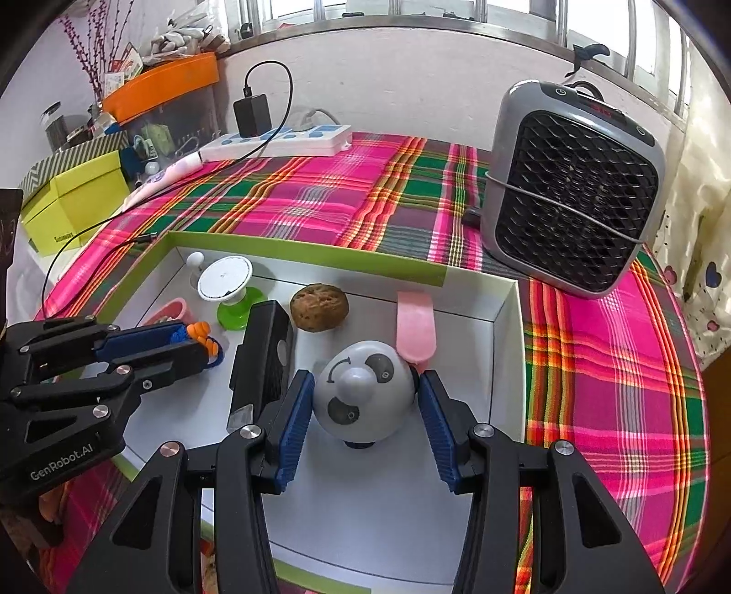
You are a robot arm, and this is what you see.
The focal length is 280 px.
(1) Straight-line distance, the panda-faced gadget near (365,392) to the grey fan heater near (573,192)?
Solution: Roughly 15.2cm in a straight line.
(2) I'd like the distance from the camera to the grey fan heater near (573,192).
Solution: The camera is 11.5cm from the grey fan heater near (573,192).
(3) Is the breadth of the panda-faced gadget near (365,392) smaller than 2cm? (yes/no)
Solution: no
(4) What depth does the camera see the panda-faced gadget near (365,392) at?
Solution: I'd say 10.3cm.
